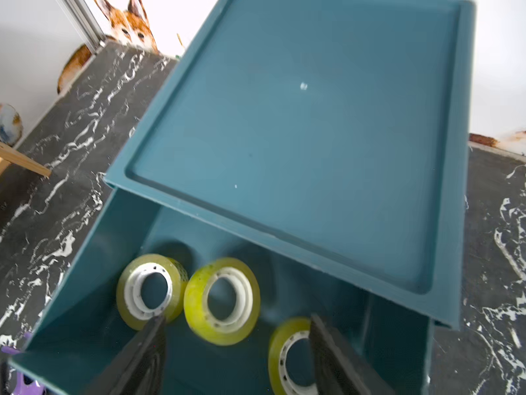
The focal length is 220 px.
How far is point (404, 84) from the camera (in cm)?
13.8
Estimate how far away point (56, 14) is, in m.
0.496
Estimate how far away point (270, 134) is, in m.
0.138
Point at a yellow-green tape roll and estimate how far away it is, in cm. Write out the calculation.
Position in the image: (225, 332)
Edge pixels: (184, 301), (260, 301)
Span in pixels = 260 - 184 = 76 px
Actual span ≈ 5.0 cm
Distance = focal length * actual span / span in pixels = 220 * 5.0 / 76 = 14.5 cm
